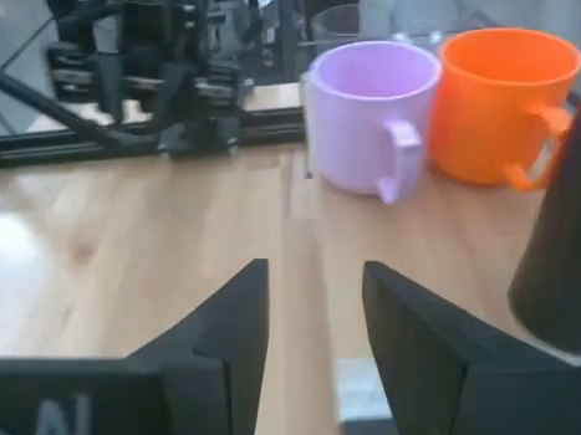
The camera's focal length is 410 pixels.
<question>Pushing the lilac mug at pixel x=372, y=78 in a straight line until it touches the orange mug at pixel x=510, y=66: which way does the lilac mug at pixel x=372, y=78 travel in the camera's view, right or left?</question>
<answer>Right.</answer>
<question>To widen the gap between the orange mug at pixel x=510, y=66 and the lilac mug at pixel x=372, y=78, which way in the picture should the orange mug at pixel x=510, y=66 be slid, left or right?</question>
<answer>Right.</answer>
